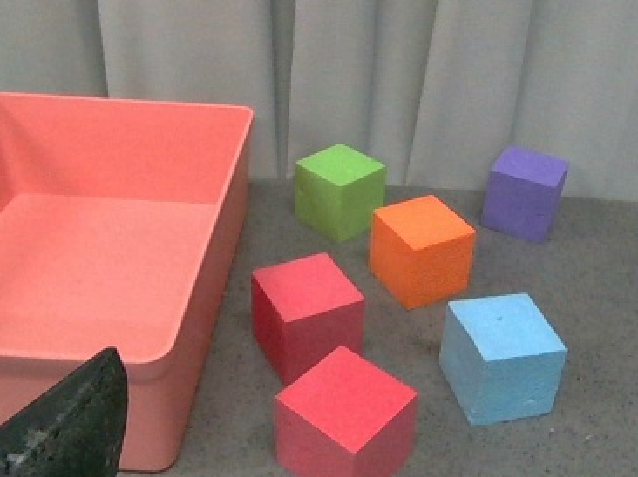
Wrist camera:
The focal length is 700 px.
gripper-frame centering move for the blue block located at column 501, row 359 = right 0.09 m, down 0.21 m
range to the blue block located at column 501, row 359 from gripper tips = 0.34 m
